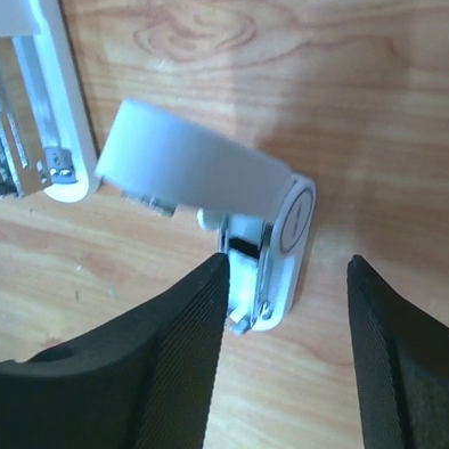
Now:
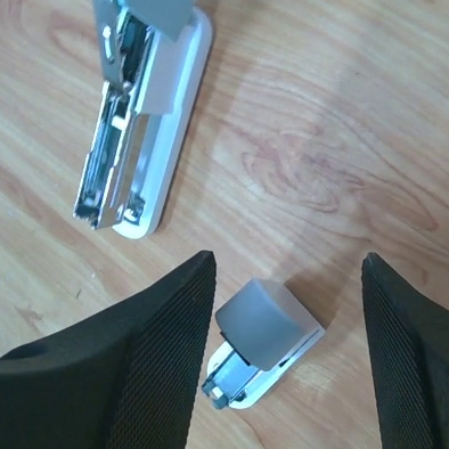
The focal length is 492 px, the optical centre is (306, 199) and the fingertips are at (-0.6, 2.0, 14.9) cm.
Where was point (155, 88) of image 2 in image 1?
out of view
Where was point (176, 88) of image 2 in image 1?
out of view
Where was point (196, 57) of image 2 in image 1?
out of view
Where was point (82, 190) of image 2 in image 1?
out of view
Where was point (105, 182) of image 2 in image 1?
[1, 140]
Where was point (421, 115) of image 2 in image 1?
out of view
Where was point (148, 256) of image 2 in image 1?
[112, 214]
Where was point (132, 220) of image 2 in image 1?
[66, 180]
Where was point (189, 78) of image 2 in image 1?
out of view
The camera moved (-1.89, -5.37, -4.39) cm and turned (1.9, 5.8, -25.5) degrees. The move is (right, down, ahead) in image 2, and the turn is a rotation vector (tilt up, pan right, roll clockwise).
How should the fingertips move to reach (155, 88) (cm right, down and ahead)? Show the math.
Match in image 1: out of view, so can't triangulate
Depth by eye ≈ 19.0 cm
Right of the camera = (x - centre x) · depth / focal length = (155 - 306) · 19.0 / 492 = -5.8 cm
Down from the camera = (y - centre y) · depth / focal length = (88 - 199) · 19.0 / 492 = -4.3 cm
Offset = (right, down, depth) - fingertips = (-5.8, -4.3, 19.0) - (-0.6, 2.0, 14.9) = (-5.2, -6.3, 4.1) cm
If I closed now, would that point be between the fingertips? no
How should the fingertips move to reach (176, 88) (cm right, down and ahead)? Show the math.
Match in image 1: out of view, so can't triangulate
Depth by eye ≈ 19.9 cm
Right of the camera = (x - centre x) · depth / focal length = (176 - 306) · 19.9 / 492 = -5.3 cm
Down from the camera = (y - centre y) · depth / focal length = (88 - 199) · 19.9 / 492 = -4.5 cm
Offset = (right, down, depth) - fingertips = (-5.3, -4.5, 19.9) - (-0.6, 2.0, 14.9) = (-4.7, -6.5, 5.0) cm
If I closed now, would that point be between the fingertips? no
